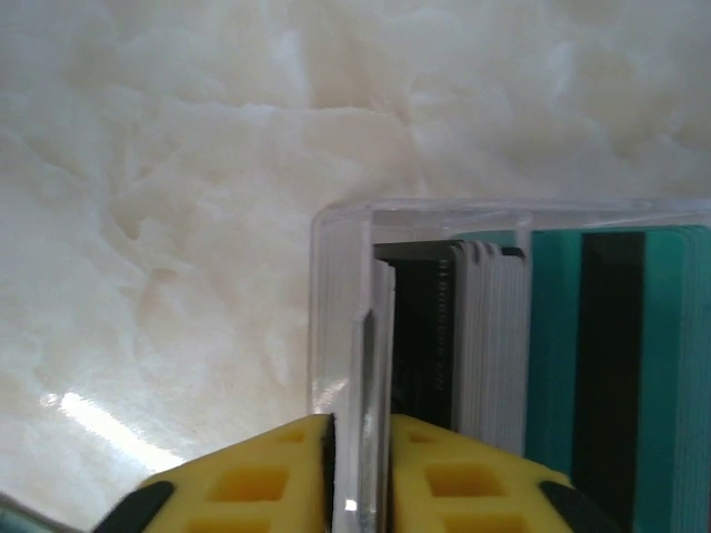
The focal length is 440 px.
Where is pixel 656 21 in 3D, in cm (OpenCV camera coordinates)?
(9.4, -7.8, 13.6)

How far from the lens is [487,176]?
0.14 m

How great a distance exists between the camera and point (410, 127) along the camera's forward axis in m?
0.14

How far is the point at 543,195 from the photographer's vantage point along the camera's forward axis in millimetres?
139

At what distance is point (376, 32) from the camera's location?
0.460 feet

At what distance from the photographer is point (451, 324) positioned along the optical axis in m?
0.10

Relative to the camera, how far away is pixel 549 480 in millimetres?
63

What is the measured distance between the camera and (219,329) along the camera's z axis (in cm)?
14.6

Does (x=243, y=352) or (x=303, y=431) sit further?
(x=243, y=352)

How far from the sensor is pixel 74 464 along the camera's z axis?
0.15 m

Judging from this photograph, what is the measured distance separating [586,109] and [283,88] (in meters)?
0.10

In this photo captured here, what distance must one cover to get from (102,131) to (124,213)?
0.03m

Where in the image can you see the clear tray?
(334, 255)

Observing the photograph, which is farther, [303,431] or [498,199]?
[498,199]

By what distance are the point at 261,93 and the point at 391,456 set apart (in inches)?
4.70

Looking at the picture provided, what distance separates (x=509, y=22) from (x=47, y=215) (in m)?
0.17

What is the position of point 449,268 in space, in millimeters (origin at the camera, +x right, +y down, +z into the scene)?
(22, -1, 101)
